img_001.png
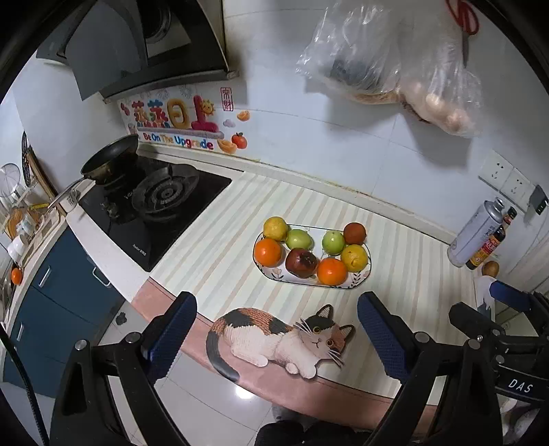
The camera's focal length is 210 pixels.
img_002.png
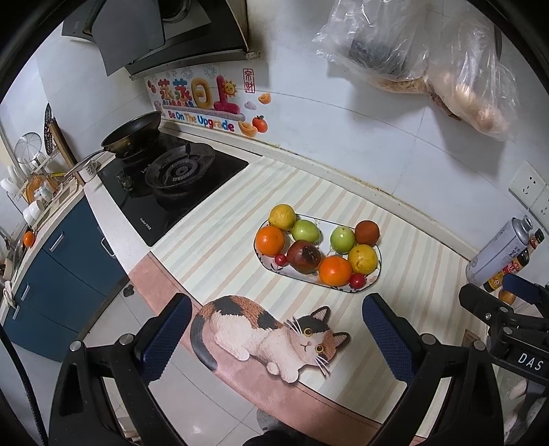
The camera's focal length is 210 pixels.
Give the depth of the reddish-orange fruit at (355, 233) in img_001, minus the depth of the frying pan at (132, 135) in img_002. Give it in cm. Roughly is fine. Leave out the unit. -16
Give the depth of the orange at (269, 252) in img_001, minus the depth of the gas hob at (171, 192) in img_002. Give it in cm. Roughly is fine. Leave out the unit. -14
